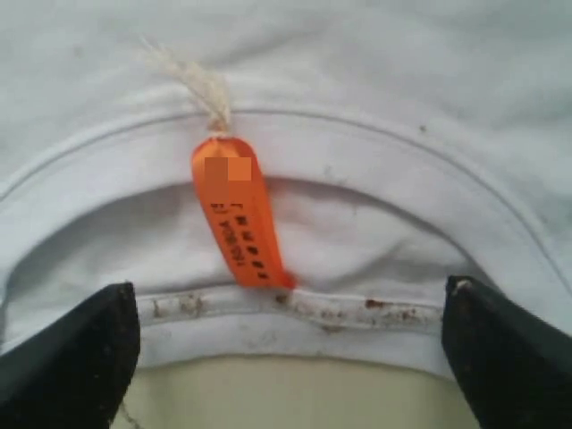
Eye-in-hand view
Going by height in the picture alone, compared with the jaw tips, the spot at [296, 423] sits lower.
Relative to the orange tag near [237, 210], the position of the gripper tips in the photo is lower.
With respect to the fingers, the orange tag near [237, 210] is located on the left.
